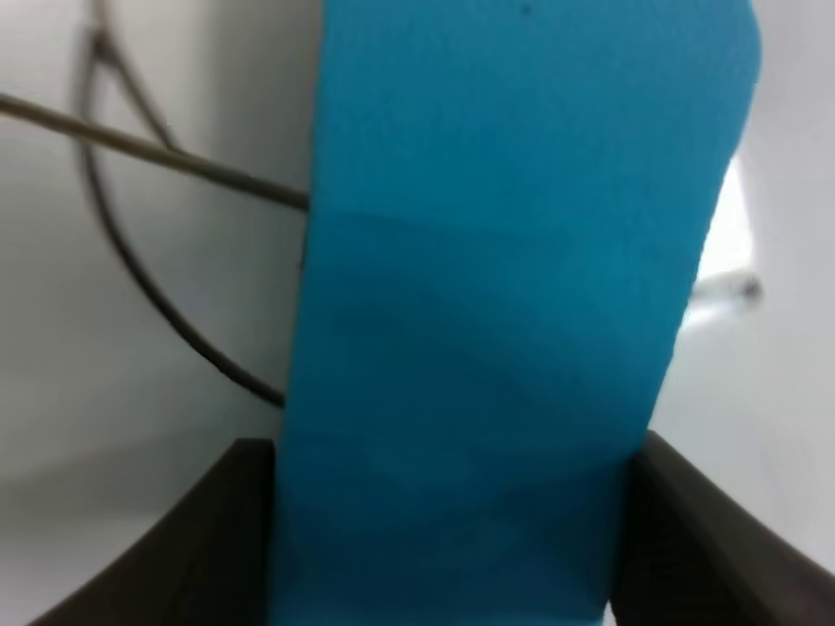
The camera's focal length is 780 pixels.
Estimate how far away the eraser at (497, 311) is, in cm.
10.5
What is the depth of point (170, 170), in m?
0.115
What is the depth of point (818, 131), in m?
0.129
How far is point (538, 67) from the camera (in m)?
0.095
